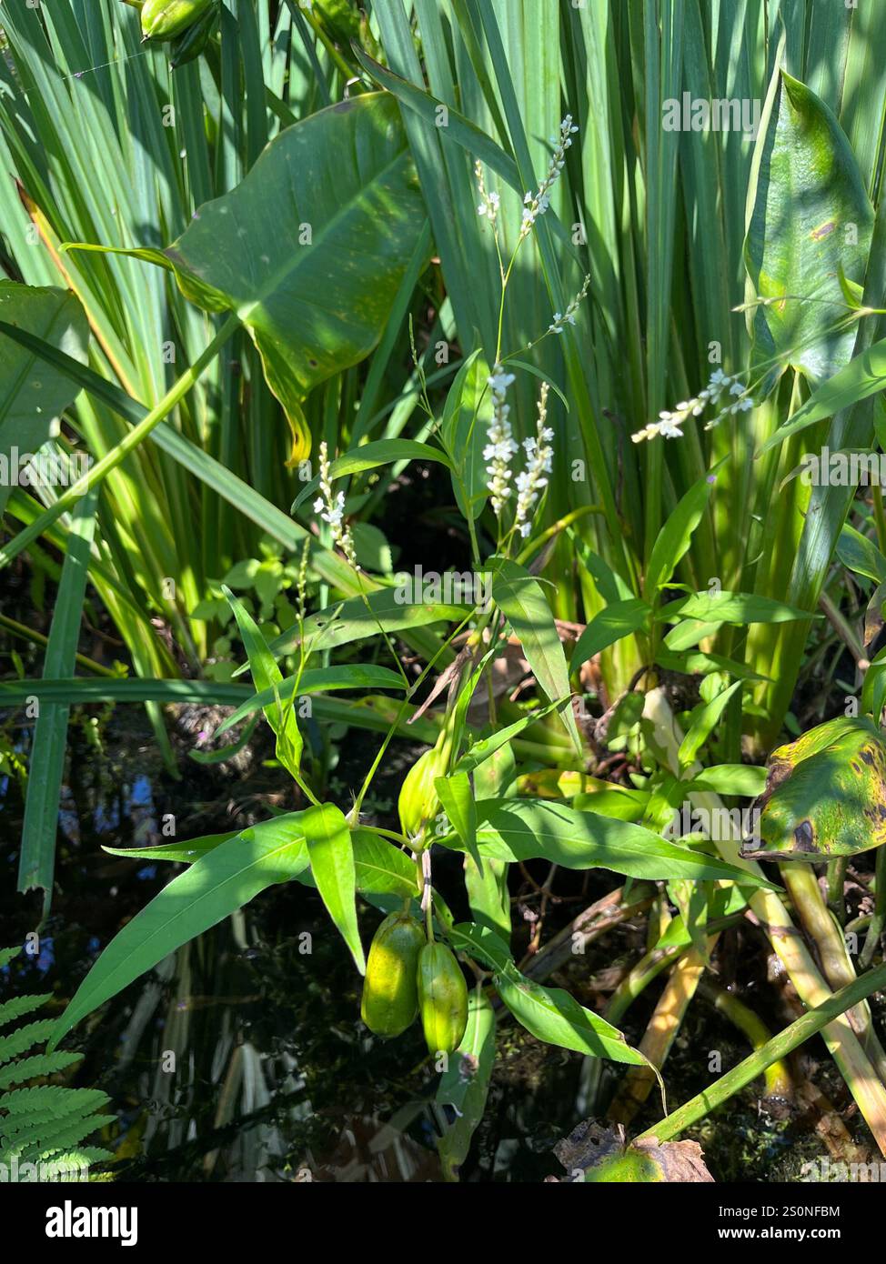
Is the large heart-shaped leaf located at 308,246 or the broad green leaf with yellow edge located at 805,238 the nearer one? Reply in plain English.
The large heart-shaped leaf located at 308,246 and the broad green leaf with yellow edge located at 805,238 differ in depth, and the closer of them is the broad green leaf with yellow edge.
Check whether the width of the green seed pod located at 392,976 is under 0.8 cm. (yes/no)
no
Sanity check: how long is the thin flower raceme located at 534,466 really? Measure in cm. Reply in plain English.
The length of the thin flower raceme located at 534,466 is about 6.2 cm.
How long is the green seed pod located at 392,976 in actual size? Measure in cm. Reply in plain English.
The longest measurement of the green seed pod located at 392,976 is around 4.8 cm.
From this photo, how wide is the large heart-shaped leaf located at 308,246? Measure in cm. Reply in plain English.
The true width of the large heart-shaped leaf located at 308,246 is 11.1 cm.
How wide must the gripper open to fit around the thin flower raceme located at 534,466? Measure in cm. Reply in plain English.
The span of the thin flower raceme located at 534,466 from edge to edge is 1.0 cm.
